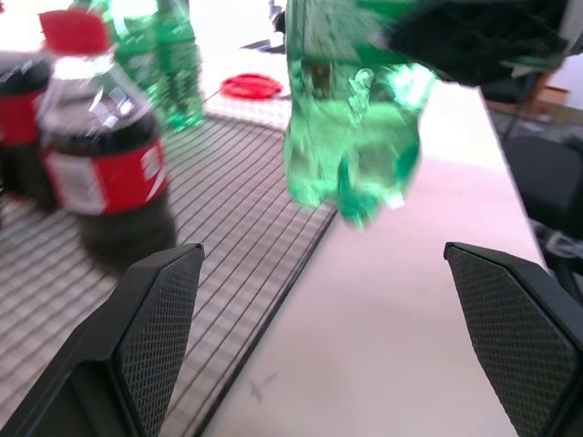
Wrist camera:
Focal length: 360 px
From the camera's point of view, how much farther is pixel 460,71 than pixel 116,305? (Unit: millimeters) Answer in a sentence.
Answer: Relative to the camera, pixel 460,71 is deeper than pixel 116,305 by 45 mm.
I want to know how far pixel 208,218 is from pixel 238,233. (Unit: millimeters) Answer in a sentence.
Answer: A straight line from pixel 208,218 to pixel 238,233 would be 30 mm long.
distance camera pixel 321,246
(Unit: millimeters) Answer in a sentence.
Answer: Pixel 321,246 has a depth from the camera of 279 mm.
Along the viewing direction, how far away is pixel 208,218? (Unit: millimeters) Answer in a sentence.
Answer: The camera's distance to pixel 208,218 comes out to 292 mm.
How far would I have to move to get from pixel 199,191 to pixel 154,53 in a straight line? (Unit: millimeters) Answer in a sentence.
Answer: The segment joining pixel 199,191 and pixel 154,53 has a length of 130 mm.
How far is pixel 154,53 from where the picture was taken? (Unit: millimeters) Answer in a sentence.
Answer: The distance between the lens and pixel 154,53 is 319 mm.
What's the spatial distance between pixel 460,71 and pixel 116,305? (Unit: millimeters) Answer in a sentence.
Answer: distance from pixel 460,71 to pixel 116,305 is roughly 116 mm
